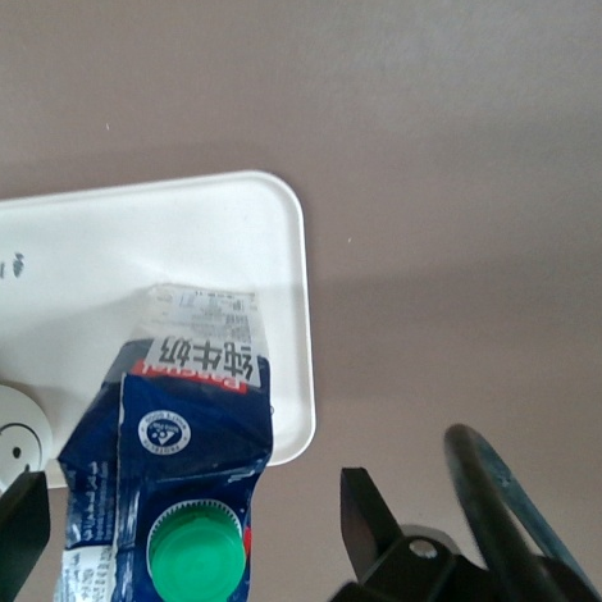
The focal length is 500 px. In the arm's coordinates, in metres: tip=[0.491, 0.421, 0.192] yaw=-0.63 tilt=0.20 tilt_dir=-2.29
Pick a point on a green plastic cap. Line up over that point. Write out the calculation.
Green plastic cap: at (196, 557)
Going straight down, the gripper lands at: (196, 459)
Error right in the picture ≈ 0.001 m
Error up in the picture ≈ -0.023 m
Picture right, in the arm's axes = (cos(yaw), sin(yaw)) = (cos(-0.63), sin(-0.63)) = (0.808, -0.589)
Picture up, in the arm's axes = (-sin(yaw), cos(yaw)) = (0.589, 0.808)
Move = error right × picture right + error up × picture up = 0.001 × (0.808, -0.589) + (-0.023) × (0.589, 0.808) = (-0.013, -0.019) m
Target = tip + move = (0.491, 0.421) + (-0.013, -0.019) = (0.478, 0.402) m
Length of the move = √((-0.013)² + (-0.019)²) = 0.023 m
Lined up before the move (within 0.02 m)? 0.023 ≥ 0.02, so no
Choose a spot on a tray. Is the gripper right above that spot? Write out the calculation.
Tray: at (17, 293)
Going straight down, the gripper lands at: (196, 459)
Error right in the picture ≈ -0.134 m
Error up in the picture ≈ 0.006 m
Picture right, in the arm's axes = (cos(yaw), sin(yaw)) = (cos(-0.63), sin(-0.63)) = (0.808, -0.589)
Picture up, in the arm's axes = (-sin(yaw), cos(yaw)) = (0.589, 0.808)
Move = error right × picture right + error up × picture up = -0.134 × (0.808, -0.589) + 0.006 × (0.589, 0.808) = (-0.105, 0.084) m
Target = tip + move = (0.491, 0.421) + (-0.105, 0.084) = (0.386, 0.505) m
Length of the move = √((-0.105)² + 0.084²) = 0.134 m
Lined up (within 0.02 m)? 0.134 ≥ 0.02, so no
